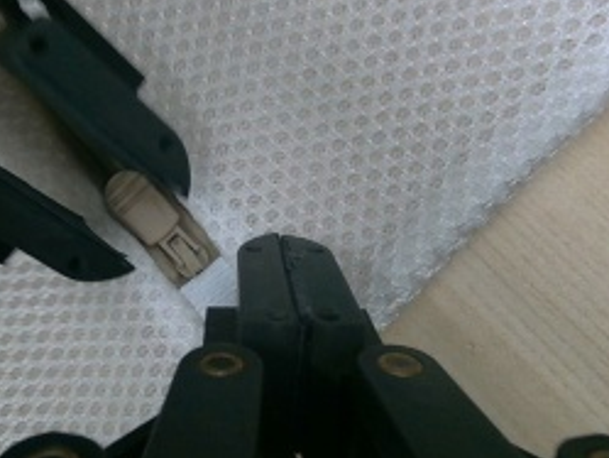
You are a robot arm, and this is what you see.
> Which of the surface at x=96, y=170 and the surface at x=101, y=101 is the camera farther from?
the surface at x=96, y=170
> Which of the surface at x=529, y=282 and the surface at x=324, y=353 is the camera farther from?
the surface at x=529, y=282
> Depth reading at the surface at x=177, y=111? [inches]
4.7 in
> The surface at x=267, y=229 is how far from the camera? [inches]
4.6 in
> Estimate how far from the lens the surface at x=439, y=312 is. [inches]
4.5 in
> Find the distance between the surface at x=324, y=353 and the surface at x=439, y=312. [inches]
2.0 in
